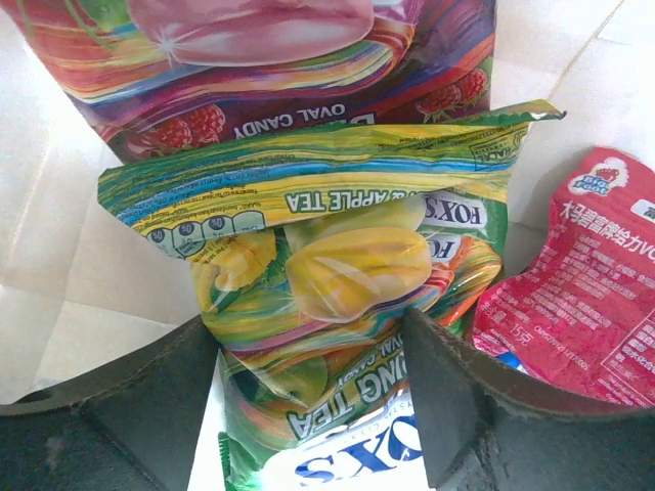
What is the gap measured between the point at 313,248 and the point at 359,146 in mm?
30

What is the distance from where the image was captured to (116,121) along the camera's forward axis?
4.01 inches

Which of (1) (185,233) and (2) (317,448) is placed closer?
(1) (185,233)

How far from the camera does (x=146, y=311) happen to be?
0.548ft

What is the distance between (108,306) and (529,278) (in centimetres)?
17.3

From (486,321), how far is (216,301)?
0.104 meters

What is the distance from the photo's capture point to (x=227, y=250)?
0.110 meters

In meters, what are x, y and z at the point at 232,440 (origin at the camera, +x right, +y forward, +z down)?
(-0.032, 0.127, 0.061)

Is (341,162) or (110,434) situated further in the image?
(341,162)

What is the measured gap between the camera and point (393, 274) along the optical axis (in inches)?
4.55

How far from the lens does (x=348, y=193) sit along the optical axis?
0.104 m

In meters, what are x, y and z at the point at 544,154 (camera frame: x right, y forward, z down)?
(0.090, 0.168, -0.040)

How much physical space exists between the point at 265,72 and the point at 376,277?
6.1cm

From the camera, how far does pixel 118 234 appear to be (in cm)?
16.4

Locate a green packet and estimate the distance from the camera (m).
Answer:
(337, 257), 0.111 m

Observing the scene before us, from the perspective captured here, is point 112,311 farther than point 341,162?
Yes

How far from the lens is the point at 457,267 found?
0.125m

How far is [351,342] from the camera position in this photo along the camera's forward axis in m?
0.121

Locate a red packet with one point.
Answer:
(578, 297)

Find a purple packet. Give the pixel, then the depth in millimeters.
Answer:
(287, 61), 95 millimeters
